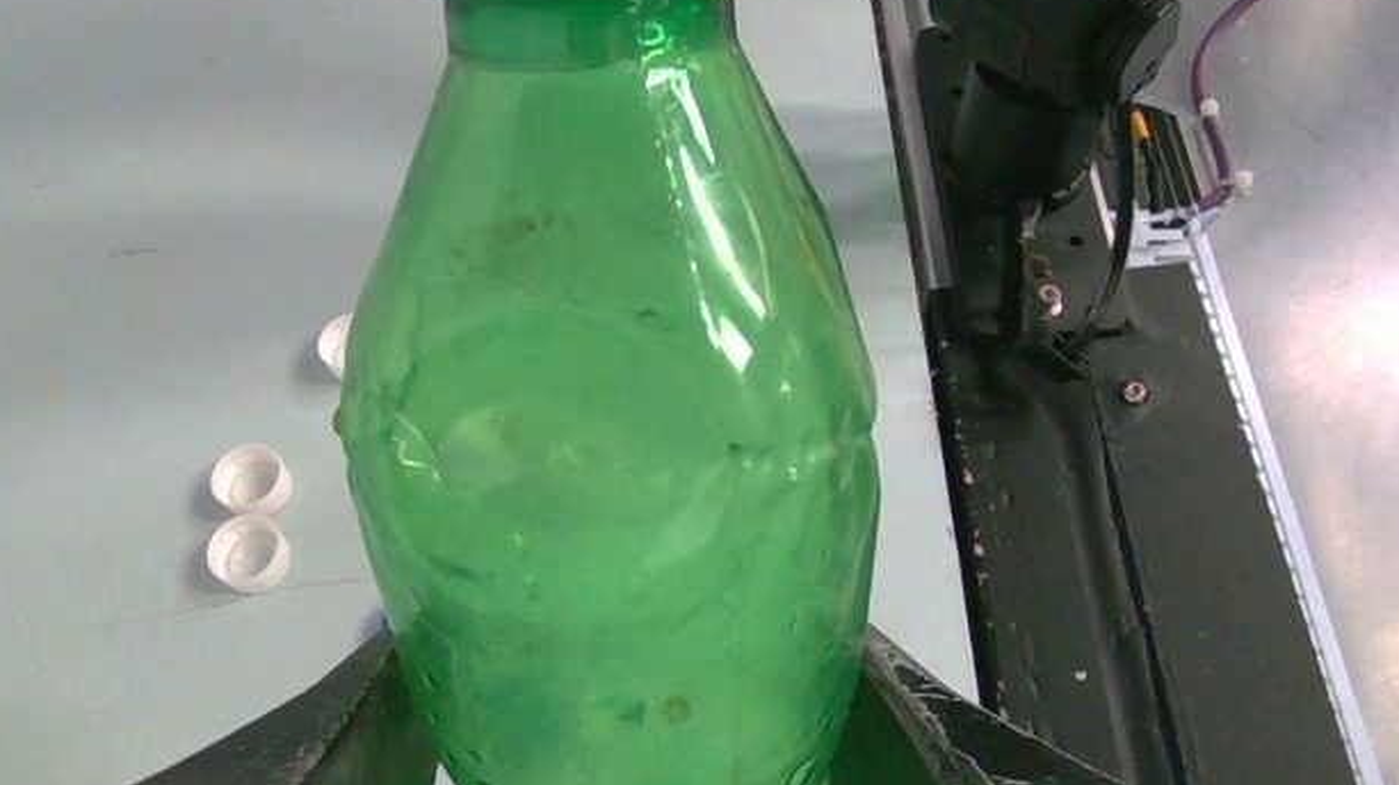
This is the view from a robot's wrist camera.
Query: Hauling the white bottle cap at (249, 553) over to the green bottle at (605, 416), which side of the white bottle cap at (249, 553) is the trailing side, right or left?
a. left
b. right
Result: a
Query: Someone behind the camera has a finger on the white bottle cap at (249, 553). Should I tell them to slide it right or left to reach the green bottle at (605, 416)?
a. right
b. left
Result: a
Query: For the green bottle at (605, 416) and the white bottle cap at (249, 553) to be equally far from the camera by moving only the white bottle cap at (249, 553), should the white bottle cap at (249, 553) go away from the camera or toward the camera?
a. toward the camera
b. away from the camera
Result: a
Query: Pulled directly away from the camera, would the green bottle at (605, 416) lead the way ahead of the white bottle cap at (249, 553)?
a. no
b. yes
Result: a
